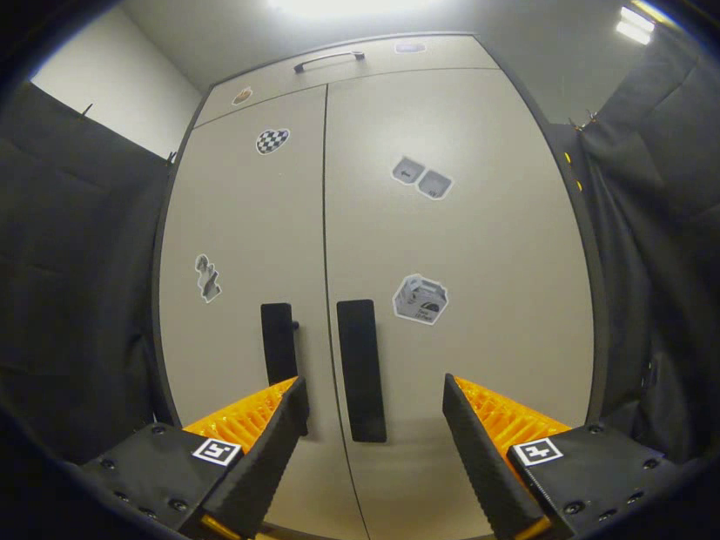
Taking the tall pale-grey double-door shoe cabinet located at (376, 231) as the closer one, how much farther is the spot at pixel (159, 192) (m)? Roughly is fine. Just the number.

0.13

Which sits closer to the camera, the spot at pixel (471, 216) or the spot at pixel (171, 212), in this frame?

spot at pixel (471, 216)

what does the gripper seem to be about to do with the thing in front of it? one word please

opening

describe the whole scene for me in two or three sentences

a tall pale cabinet with two doors and a drawer-like panel on top fills most of the view, with black handles and a few stickers on its front. dark fabric hangs on both sides and bright lights shine from the ceiling. a gripper with black and orange fingers and square printed markers reaches in from the bottom.

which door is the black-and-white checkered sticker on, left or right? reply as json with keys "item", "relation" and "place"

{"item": "checkered sticker", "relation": "on", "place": "left door"}

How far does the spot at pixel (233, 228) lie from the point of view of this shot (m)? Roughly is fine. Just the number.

0.30

